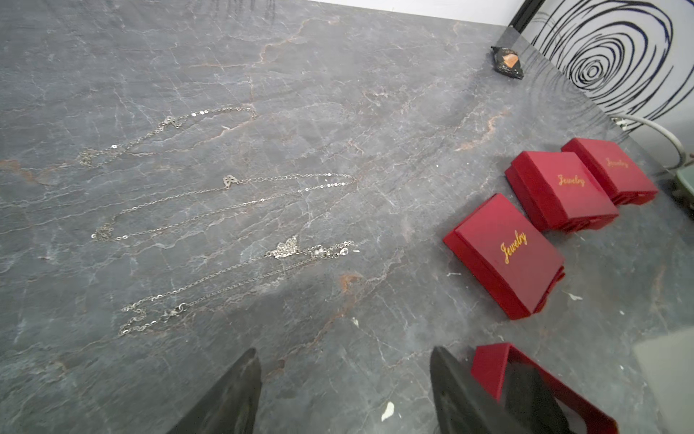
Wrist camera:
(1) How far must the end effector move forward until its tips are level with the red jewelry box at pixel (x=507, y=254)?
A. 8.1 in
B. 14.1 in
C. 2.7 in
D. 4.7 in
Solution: D
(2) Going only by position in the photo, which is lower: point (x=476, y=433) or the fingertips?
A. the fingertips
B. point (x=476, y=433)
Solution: B
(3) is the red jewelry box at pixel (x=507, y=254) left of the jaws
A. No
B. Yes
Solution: A
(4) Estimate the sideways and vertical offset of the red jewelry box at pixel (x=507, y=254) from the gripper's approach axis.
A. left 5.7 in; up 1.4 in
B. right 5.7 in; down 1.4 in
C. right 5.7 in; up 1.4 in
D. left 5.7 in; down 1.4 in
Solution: B
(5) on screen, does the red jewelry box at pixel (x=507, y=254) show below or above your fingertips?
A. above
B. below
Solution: A
